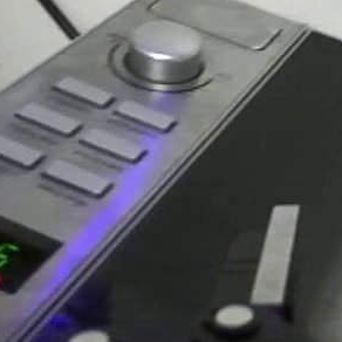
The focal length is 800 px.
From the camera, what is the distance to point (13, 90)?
33.1cm

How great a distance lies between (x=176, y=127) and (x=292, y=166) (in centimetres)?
4.8

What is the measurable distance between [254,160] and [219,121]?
2.6 centimetres

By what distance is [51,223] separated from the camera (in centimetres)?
27.9

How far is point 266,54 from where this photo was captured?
37.2 centimetres

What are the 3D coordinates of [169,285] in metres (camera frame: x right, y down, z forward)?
(0.001, 0.036, 0.264)

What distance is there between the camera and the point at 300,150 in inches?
12.68

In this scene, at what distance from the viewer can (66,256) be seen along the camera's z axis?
10.60 inches

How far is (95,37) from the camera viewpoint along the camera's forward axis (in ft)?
1.198

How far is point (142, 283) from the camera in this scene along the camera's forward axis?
0.865ft

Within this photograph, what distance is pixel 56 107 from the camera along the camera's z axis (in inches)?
12.82

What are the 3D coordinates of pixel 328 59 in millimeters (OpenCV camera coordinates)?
(75, -54, 378)

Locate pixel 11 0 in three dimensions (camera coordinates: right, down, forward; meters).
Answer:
(-0.090, -0.101, 0.506)

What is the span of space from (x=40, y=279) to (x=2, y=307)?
0.54 inches

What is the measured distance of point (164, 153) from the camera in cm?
31.1
